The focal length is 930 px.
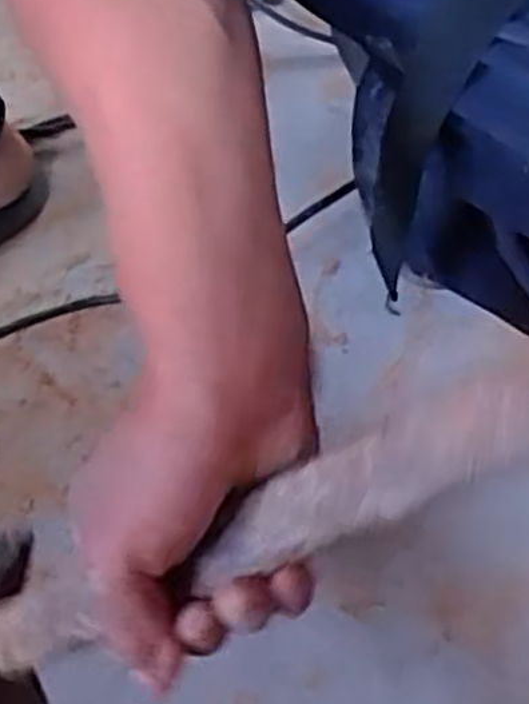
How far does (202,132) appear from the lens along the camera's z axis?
0.345 m

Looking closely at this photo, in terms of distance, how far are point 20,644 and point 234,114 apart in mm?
232

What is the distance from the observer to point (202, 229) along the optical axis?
0.337 meters

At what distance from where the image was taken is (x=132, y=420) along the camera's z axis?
1.096ft

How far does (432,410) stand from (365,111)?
0.321 metres

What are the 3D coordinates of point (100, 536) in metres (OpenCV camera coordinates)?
(-0.056, 0.063, 0.328)

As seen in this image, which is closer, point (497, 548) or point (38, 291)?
point (497, 548)

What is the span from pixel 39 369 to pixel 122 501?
1.057 ft

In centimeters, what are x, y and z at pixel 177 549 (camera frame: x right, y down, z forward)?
(-3.0, 6.7, 32.7)

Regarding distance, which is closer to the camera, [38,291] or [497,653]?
[497,653]

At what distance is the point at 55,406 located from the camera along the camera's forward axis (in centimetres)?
62.1

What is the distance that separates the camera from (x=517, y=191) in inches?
15.18

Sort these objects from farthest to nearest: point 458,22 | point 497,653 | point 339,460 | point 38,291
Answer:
point 38,291, point 497,653, point 458,22, point 339,460

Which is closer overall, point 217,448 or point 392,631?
point 217,448

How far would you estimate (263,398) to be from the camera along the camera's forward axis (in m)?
0.331

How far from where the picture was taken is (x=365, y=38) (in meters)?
0.434

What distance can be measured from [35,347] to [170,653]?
1.115 ft

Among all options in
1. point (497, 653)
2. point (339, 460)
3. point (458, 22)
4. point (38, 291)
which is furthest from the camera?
point (38, 291)

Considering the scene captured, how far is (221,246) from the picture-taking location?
33.8 cm

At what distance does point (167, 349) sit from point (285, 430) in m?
0.051

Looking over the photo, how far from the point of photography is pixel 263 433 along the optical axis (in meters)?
0.332

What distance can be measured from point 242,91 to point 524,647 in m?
0.357

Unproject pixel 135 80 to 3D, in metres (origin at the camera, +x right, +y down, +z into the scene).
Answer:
(-0.049, -0.103, 0.345)
